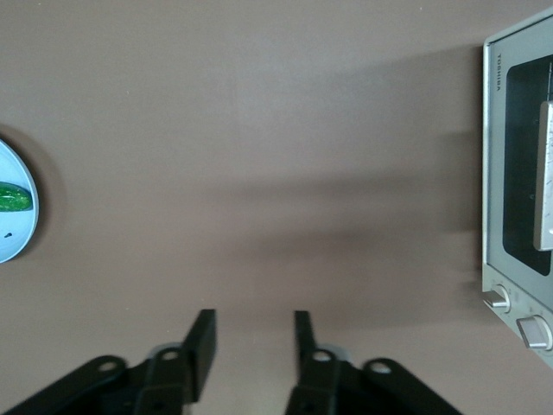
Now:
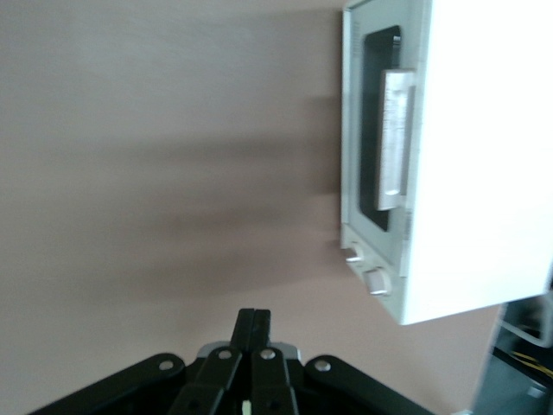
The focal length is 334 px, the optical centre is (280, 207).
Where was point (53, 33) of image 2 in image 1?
[223, 98]
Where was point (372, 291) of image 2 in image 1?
[529, 343]
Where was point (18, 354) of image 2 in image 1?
hidden
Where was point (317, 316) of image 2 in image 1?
[452, 365]
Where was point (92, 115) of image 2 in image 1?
[245, 160]
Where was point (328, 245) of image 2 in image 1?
[466, 287]
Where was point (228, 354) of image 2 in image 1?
on the gripper
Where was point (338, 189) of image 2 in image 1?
[477, 227]
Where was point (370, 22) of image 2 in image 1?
[516, 54]
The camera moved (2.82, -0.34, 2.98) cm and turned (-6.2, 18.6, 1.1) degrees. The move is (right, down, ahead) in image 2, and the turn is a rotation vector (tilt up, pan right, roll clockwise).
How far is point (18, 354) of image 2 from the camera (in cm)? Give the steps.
Match in image 1: hidden, so can't triangulate
Depth: about 48.3 cm
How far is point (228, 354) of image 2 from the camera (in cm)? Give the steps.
Match in image 1: it moves with the camera, so can't triangulate
Depth: about 10.8 cm
